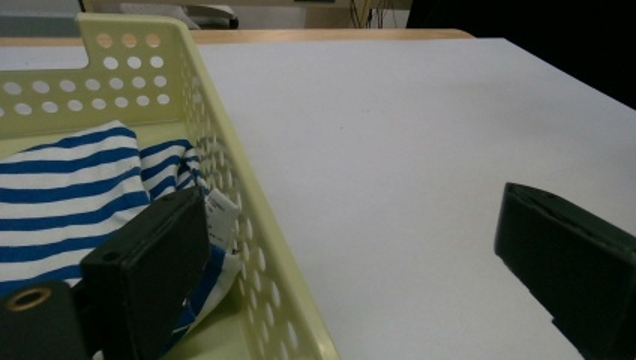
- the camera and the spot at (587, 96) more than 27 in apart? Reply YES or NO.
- NO.
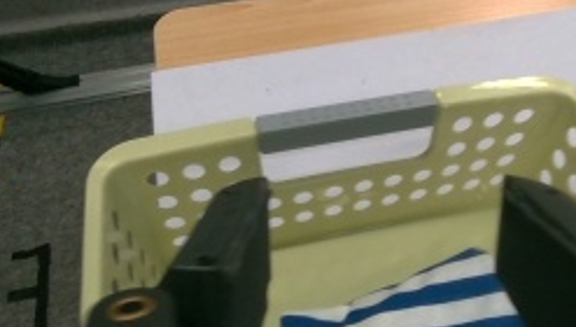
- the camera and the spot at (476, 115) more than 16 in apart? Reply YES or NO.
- NO.
